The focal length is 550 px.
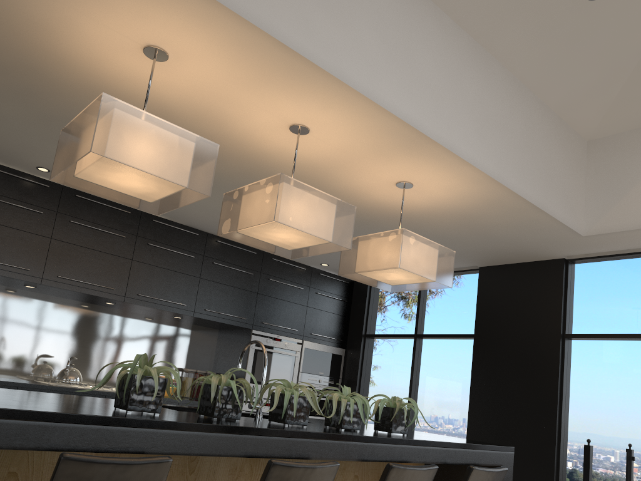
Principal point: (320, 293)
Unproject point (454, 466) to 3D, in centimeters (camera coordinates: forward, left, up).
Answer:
(365, -88, -114)

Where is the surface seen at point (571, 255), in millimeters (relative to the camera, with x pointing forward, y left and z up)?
(5027, -2281, 342)

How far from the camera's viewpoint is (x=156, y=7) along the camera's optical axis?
2334 mm

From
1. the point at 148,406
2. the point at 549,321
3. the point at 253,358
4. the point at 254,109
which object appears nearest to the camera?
the point at 148,406

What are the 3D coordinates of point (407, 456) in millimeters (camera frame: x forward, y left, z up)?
(2832, -444, -837)

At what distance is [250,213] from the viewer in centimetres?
291

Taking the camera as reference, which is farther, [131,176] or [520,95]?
[520,95]

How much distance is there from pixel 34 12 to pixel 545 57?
304cm

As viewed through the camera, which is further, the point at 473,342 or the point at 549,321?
the point at 473,342

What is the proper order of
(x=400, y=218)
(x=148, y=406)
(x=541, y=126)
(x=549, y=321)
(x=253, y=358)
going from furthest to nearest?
(x=253, y=358), (x=549, y=321), (x=541, y=126), (x=400, y=218), (x=148, y=406)

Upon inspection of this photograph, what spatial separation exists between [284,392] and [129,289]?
286cm

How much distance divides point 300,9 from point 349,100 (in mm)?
502

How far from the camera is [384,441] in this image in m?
2.73

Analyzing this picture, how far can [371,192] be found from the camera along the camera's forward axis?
13.3ft

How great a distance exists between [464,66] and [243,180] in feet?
5.66

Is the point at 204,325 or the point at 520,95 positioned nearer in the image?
the point at 520,95

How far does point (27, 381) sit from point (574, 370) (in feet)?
16.0

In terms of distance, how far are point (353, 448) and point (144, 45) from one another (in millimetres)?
2136

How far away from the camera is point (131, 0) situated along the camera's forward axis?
2308 millimetres

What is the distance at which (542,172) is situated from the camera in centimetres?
400

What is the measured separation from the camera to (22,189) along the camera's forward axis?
4.55 metres

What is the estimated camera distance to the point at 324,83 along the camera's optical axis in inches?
108

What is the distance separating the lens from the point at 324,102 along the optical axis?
2.91 metres
